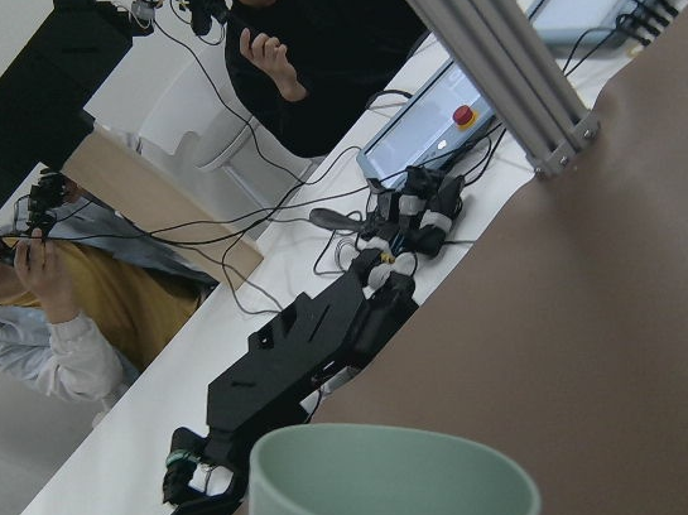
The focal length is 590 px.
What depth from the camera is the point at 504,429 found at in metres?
0.453

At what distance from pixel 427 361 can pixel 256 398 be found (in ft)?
0.702

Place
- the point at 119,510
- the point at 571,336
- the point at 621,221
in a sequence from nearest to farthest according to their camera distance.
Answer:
the point at 571,336 < the point at 621,221 < the point at 119,510

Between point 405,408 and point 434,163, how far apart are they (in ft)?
1.523

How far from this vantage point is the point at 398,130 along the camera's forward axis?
1038mm

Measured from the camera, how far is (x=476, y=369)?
1.661 feet

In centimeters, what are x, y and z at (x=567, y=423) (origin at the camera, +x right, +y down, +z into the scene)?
(16.0, 11.9, 42.0)

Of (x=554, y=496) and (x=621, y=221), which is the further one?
(x=621, y=221)

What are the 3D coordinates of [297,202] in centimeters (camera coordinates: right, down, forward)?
(-9.8, -11.5, 123.2)

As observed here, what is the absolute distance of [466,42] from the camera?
510 mm

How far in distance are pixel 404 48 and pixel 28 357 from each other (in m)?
1.168

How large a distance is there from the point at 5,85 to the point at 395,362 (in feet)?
2.558

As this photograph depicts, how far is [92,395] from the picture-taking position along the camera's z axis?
1336mm

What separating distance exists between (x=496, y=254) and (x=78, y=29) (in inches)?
30.14

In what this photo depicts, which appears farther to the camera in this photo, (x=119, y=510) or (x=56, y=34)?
(x=119, y=510)

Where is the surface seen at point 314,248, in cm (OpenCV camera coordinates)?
(-5.2, -1.7, 105.9)

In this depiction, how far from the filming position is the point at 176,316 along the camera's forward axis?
1.657 meters

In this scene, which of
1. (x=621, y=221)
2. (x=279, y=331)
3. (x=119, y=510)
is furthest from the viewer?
(x=119, y=510)

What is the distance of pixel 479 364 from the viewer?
0.507 m

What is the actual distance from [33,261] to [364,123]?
73.6 cm

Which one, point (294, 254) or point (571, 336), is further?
point (294, 254)

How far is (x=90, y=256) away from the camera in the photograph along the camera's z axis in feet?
5.146

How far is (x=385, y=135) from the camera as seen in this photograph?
41.91 inches
